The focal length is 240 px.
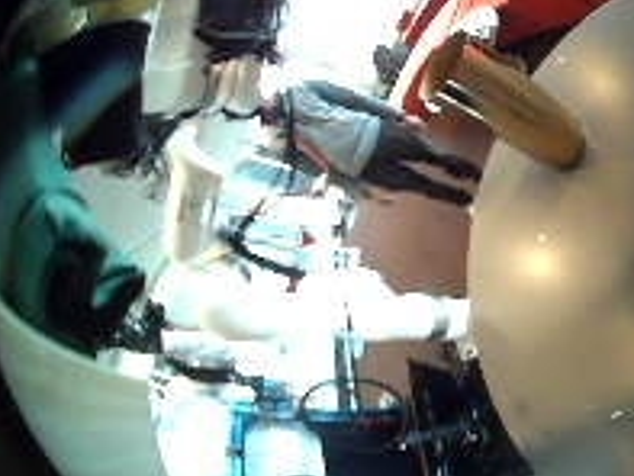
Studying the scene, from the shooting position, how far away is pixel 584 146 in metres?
0.197

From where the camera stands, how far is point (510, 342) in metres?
0.313

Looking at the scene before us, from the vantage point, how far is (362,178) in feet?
4.279

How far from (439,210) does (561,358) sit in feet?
6.157

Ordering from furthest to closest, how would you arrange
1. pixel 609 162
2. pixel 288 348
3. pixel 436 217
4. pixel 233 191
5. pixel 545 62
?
pixel 233 191 > pixel 288 348 > pixel 436 217 > pixel 545 62 > pixel 609 162

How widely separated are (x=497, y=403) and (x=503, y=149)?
53.0cm

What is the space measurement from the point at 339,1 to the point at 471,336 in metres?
5.738

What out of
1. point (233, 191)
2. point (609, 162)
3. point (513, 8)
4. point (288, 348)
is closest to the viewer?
point (609, 162)

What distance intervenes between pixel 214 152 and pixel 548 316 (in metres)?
4.550

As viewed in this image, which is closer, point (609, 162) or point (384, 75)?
point (609, 162)

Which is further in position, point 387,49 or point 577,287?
point 387,49

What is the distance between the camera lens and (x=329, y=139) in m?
1.134

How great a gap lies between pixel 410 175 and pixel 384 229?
5.903ft

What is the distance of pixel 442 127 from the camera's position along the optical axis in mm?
2097

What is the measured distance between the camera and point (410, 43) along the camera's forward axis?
3045 millimetres

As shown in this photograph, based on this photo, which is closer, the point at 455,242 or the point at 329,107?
the point at 329,107

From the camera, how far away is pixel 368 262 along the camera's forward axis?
337.1 cm

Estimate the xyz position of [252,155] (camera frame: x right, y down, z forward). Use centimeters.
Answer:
(-142.6, -166.7, 509.4)

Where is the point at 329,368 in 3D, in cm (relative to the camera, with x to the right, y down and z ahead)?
(8.5, 190.6, 343.3)

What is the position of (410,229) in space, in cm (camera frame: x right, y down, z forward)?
(93.8, -7.0, 234.0)

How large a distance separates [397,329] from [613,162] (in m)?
0.474

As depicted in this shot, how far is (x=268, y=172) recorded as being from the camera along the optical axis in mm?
5413

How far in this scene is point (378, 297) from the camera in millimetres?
460
